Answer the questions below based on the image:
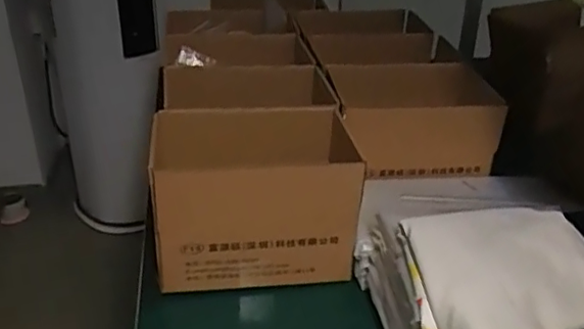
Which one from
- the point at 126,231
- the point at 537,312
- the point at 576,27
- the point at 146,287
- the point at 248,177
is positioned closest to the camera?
the point at 537,312

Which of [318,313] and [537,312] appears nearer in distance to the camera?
[537,312]

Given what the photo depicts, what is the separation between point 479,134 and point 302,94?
0.289m

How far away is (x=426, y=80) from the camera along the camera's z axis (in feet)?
3.359

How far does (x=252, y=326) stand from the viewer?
0.818m

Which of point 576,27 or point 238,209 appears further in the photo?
point 576,27

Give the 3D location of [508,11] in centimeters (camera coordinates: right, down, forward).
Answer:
(41.9, -29.5, 114.6)

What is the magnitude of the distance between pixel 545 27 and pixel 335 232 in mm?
650

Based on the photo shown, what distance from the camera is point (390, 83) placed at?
40.17 inches

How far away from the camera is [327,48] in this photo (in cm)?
112.5

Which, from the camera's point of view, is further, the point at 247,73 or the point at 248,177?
the point at 247,73

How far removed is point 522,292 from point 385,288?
0.632 ft

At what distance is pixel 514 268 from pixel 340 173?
0.231 meters

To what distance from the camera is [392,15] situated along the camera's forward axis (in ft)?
4.082

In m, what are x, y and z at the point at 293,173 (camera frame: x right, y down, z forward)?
(0.002, 0.010, 0.715)

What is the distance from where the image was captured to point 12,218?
2129 millimetres

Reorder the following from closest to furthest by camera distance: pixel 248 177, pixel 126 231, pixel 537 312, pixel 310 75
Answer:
pixel 537 312 → pixel 248 177 → pixel 310 75 → pixel 126 231

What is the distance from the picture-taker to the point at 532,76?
1.151 m

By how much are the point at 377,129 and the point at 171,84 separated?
1.202 ft

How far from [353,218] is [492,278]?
0.222m

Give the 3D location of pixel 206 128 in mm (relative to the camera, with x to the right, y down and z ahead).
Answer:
(-125, -53, 873)

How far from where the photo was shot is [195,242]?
2.454ft

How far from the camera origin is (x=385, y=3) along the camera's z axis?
1405 millimetres
